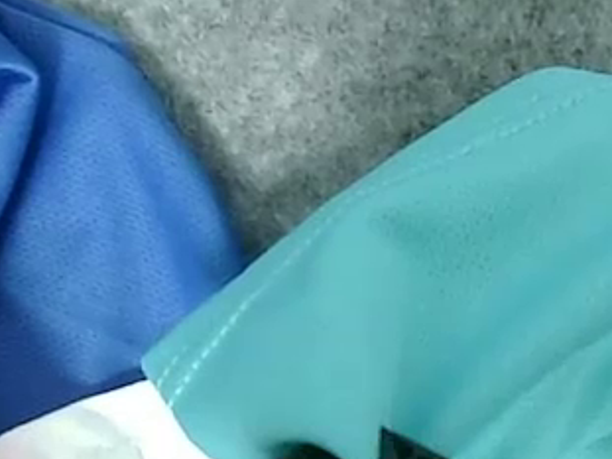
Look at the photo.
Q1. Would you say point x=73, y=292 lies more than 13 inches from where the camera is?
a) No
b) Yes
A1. a)

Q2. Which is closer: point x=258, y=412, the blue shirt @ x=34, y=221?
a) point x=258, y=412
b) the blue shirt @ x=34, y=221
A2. a)

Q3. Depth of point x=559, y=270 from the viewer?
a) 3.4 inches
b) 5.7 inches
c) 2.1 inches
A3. b)

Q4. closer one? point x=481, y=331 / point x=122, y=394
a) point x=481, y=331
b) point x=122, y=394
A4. a)

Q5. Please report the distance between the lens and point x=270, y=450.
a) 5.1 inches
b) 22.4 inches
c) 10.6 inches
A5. a)

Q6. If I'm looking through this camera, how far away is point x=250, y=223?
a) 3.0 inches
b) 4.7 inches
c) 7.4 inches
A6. c)

